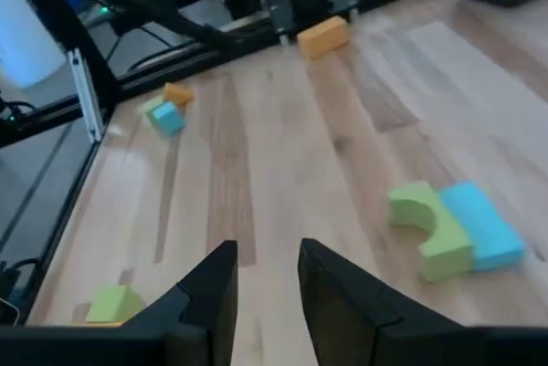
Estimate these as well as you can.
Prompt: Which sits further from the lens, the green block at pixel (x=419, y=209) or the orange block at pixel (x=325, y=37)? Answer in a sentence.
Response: It would be the orange block.

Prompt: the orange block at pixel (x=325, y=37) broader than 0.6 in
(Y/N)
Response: Y

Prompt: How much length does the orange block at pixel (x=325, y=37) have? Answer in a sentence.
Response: It's about 2.7 in long.

